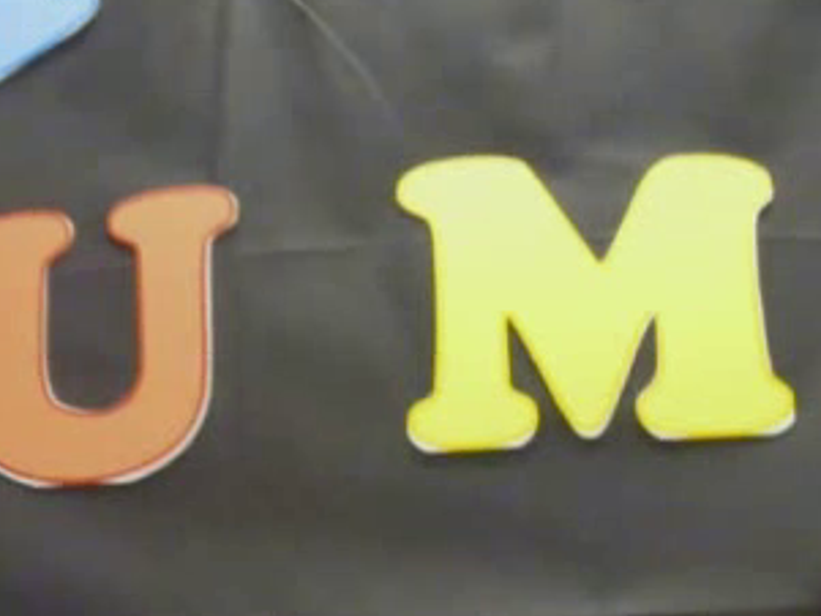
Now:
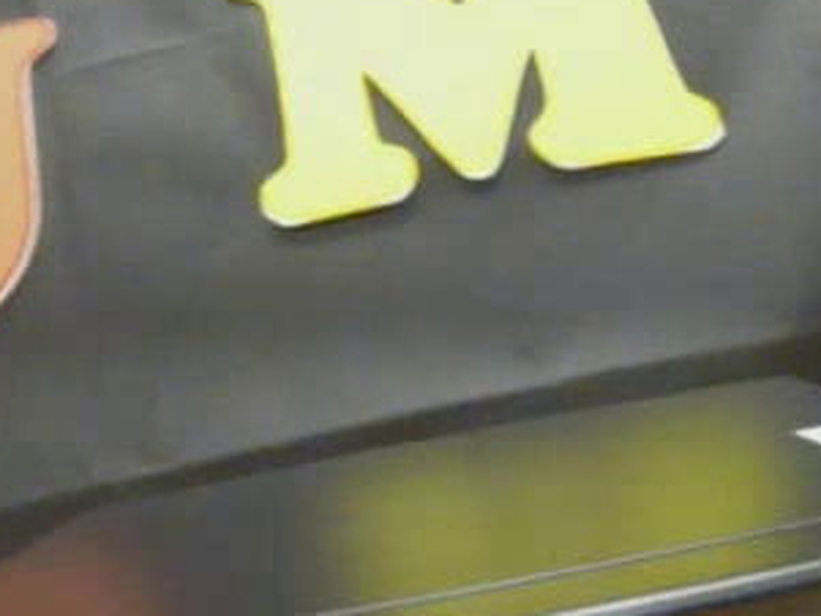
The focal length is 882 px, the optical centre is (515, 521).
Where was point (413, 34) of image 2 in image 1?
[555, 285]
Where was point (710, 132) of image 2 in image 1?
[784, 418]
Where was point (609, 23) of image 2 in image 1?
[723, 300]
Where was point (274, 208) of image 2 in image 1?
[417, 434]
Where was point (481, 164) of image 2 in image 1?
[592, 424]
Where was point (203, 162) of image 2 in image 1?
[359, 370]
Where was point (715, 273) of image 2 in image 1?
[760, 541]
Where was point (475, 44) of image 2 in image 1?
[607, 305]
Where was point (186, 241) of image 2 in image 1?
[337, 439]
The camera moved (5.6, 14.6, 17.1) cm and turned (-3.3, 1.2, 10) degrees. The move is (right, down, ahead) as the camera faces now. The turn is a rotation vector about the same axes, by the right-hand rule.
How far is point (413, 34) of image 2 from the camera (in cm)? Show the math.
Match in image 1: (555, 285)
Lens distortion: too large to triangulate
Depth ≈ 58.1 cm
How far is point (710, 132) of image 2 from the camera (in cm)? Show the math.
Match in image 1: (784, 418)
Lens distortion: too large to triangulate
Depth ≈ 59.6 cm
